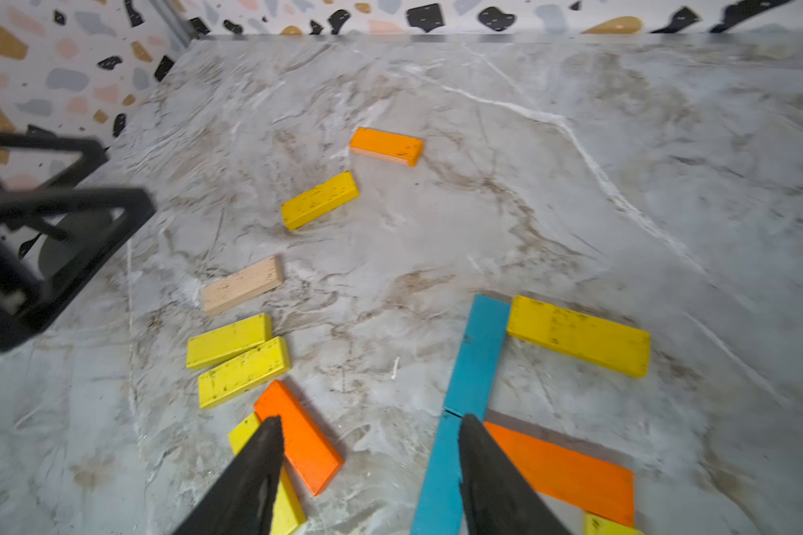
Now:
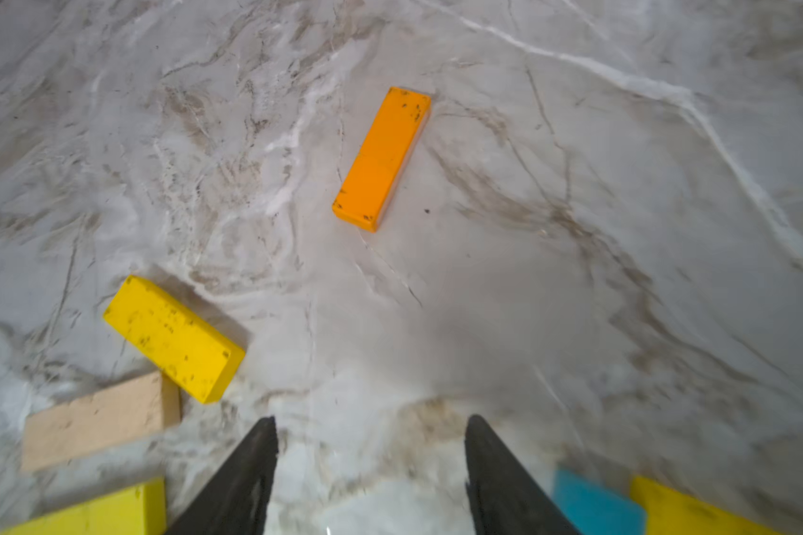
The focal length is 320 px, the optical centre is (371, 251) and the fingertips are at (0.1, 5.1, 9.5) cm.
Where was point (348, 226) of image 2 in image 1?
[373, 193]
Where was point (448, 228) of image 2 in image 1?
[427, 191]
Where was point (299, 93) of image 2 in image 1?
[349, 128]
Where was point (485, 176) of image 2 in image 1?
[449, 165]
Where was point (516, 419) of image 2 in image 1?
[456, 279]
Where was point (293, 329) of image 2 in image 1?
[341, 244]
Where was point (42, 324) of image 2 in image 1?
[205, 251]
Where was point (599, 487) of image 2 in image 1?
[489, 297]
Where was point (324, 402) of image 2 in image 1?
[356, 277]
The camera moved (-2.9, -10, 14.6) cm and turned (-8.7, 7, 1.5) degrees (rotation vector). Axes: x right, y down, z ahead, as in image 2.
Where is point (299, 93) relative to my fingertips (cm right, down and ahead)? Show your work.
Same point in image 1: (349, 128)
Lens distortion: small, but non-square pixels can throw off triangulation
Depth ≈ 23.5 cm
Right of the camera ≈ -5.3 cm
Down from the camera ≈ -10.9 cm
Offset = (right, down, depth) - fingertips = (-5.3, -10.9, 23.5) - (0.1, 5.1, 9.5) = (-5.4, -16.0, 14.0) cm
Between the fingers? no
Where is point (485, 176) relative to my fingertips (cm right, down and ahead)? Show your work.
Same point in image 1: (449, 165)
Lens distortion: small
With the camera's turn undone = (449, 165) rotated by (8.7, -7, -1.5) degrees = (409, 111)
Parallax in x = 409 - 485 = -76 px
Pixels from centre = 409 - 371 = 38 px
Depth = (focal length · move right - pixels from centre · move ahead) / parallax = (320 · (-2.9) - 38 · 14.6) / (-76) = (-928 - 554.8) / (-76) = -1482.8 / (-76) = 19.5 cm
Right of the camera ≈ 6.9 cm
Down from the camera ≈ -4.3 cm
Offset = (right, down, depth) - fingertips = (6.9, -4.3, 19.5) - (0.1, 5.1, 9.5) = (6.8, -9.4, 10.0) cm
Between the fingers? no
